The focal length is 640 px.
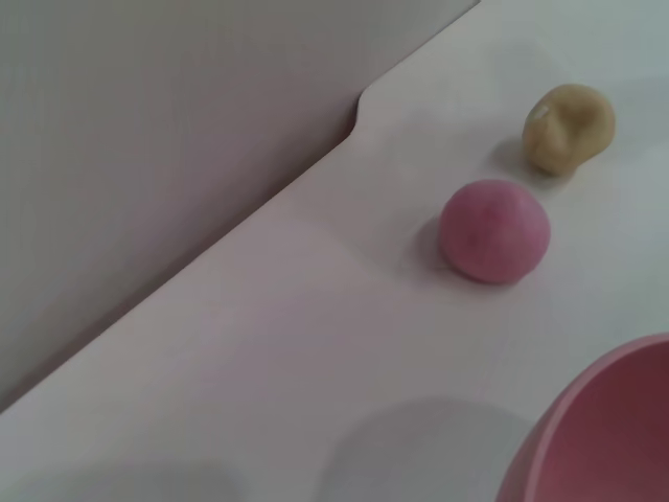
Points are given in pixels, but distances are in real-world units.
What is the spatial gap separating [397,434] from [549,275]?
0.15 metres

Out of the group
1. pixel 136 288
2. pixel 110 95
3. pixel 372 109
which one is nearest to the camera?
pixel 110 95

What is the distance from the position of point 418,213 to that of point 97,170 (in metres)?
0.20

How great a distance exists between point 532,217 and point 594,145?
9.6 centimetres

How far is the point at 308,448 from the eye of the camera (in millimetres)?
315

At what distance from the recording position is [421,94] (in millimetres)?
500

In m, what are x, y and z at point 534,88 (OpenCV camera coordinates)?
(0.166, -0.133, 0.515)

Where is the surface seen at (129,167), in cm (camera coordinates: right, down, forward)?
(-10.2, -4.4, 33.1)

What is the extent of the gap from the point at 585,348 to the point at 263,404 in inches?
7.22

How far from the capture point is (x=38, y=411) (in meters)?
0.32

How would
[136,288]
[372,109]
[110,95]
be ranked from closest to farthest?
1. [110,95]
2. [136,288]
3. [372,109]

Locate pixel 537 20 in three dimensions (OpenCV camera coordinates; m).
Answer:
(0.190, -0.211, 0.580)

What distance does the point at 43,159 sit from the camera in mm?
283

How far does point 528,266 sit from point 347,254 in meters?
0.11

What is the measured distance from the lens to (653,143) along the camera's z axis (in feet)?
1.58

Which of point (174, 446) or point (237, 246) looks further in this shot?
point (237, 246)

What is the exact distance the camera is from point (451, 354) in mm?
354

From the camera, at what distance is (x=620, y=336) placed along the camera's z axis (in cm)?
37.0

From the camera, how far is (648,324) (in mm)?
376

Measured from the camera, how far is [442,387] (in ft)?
1.12

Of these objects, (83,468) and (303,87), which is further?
(303,87)

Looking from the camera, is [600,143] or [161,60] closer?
[161,60]

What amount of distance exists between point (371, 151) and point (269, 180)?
0.08 meters
